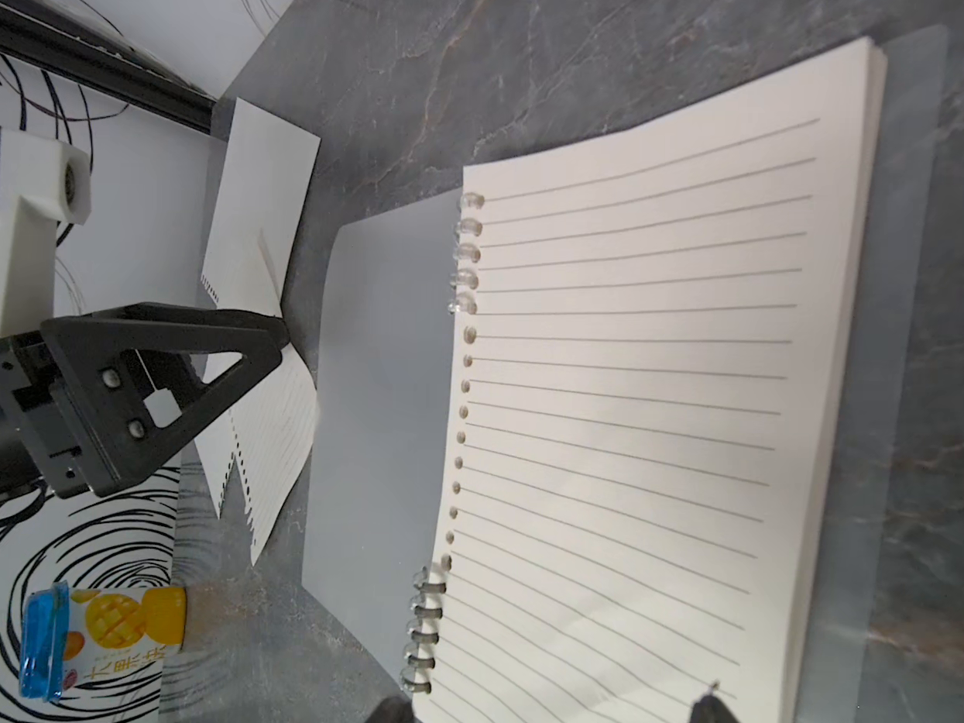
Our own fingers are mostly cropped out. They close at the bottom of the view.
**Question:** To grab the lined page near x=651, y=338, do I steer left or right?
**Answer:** Right.

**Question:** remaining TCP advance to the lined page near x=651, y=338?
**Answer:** 8.6 cm.

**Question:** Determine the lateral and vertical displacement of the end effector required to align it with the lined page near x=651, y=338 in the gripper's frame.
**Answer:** 2.8 cm to the right, 4.1 cm up.

